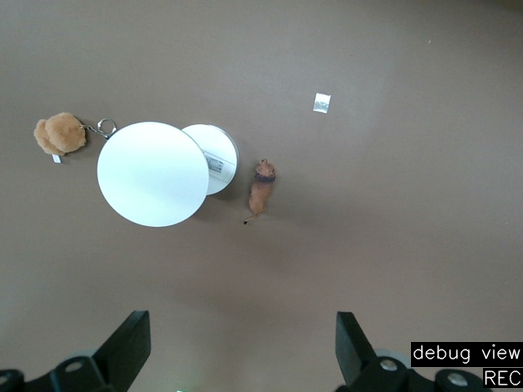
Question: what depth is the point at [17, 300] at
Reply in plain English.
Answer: It's about 0.627 meters away.

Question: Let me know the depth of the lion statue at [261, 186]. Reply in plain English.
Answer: The depth is 0.511 meters.

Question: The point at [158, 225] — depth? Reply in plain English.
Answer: 0.359 meters from the camera.

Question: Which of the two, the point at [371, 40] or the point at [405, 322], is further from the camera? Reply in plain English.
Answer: The point at [405, 322] sits farther back.

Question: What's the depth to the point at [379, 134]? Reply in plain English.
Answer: 0.538 meters, roughly.

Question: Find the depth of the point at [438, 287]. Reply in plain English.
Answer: Close to 0.601 meters.

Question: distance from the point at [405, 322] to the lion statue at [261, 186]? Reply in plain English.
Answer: Close to 0.403 meters.

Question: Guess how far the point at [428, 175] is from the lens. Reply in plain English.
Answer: 0.553 meters, roughly.

